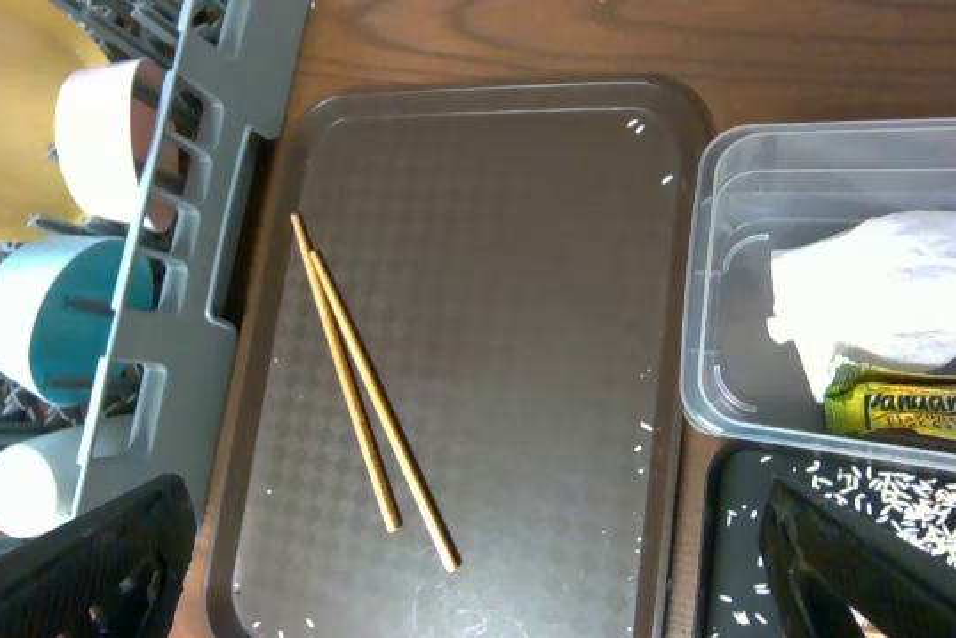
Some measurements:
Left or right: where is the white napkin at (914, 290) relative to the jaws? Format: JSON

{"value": "right"}

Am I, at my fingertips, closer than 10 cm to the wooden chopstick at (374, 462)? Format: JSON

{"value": false}

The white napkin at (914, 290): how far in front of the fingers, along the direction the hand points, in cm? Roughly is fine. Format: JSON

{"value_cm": 18}

